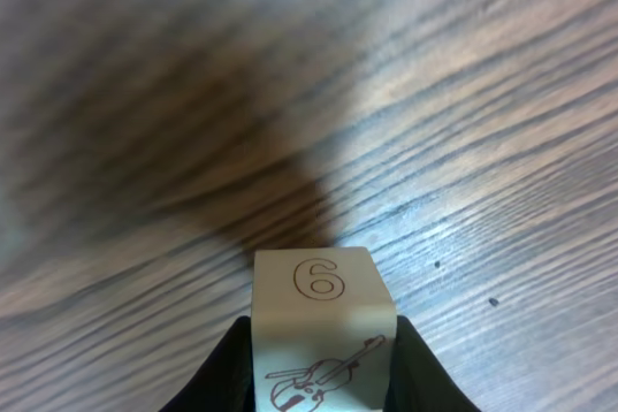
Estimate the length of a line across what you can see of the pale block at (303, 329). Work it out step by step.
Physical size ≈ 3.1 cm
Edges: (252, 331), (395, 328)
Size in the image = √((395 − 252)² + (331 − 328)²) = 143 px
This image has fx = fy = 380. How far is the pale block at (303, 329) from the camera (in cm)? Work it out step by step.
Depth = focal length × physical size ÷ size in the image = 380 × 3.1 ÷ 143 = 8.2 cm
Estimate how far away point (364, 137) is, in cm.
10.7
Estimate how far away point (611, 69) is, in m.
0.108
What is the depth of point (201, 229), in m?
0.112
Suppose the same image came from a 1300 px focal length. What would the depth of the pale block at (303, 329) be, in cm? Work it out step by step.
Depth = focal length × physical size ÷ size in the image = 1300 × 3.1 ÷ 143 = 28.2 cm
